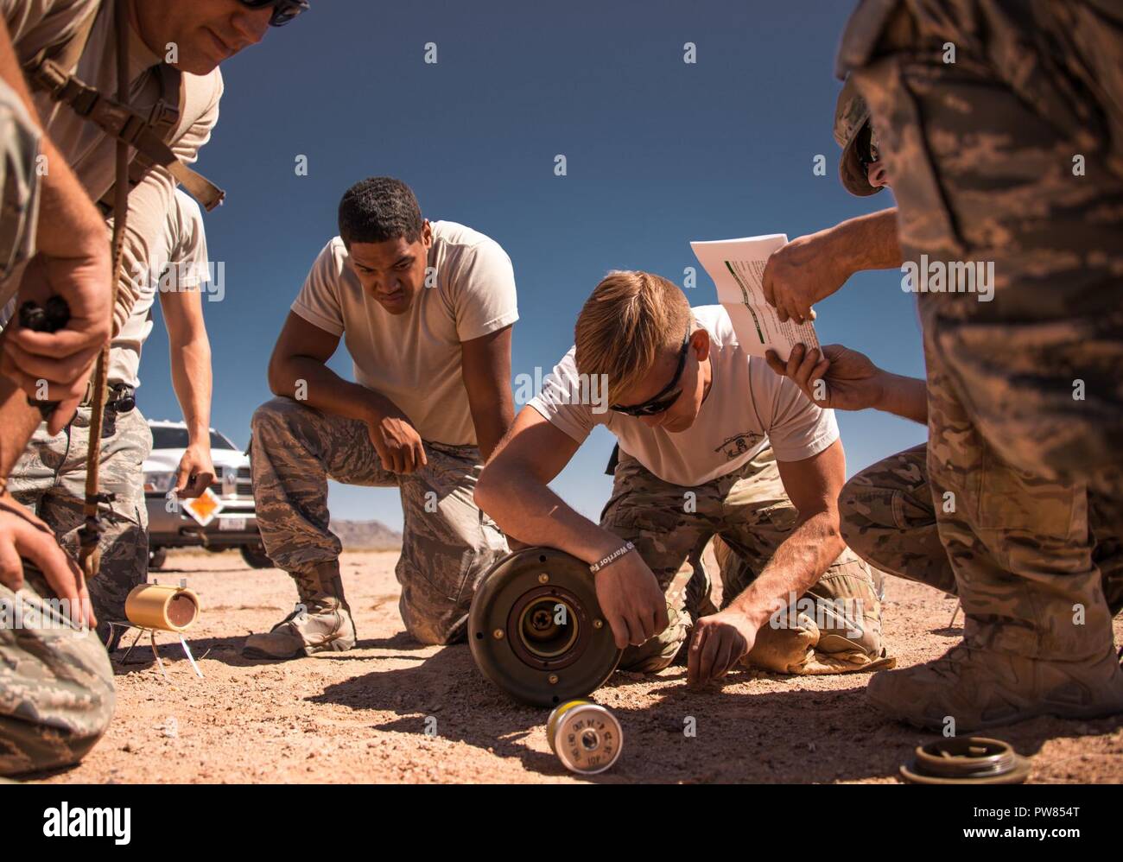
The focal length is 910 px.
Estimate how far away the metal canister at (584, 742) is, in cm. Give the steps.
Edges: (547, 737), (623, 737)
True size ≈ 18.8 cm
Size in pixels = 623 - 547 = 76 px
Depth = focal length × true size / size in pixels = 910 × 18.8 / 76 = 225.1 cm
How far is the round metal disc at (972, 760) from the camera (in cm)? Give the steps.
Edges: (900, 765), (1031, 765)
True size ≈ 25.7 cm
Size in pixels = 1031 - 900 = 131 px
Depth = focal length × true size / size in pixels = 910 × 25.7 / 131 = 178.5 cm
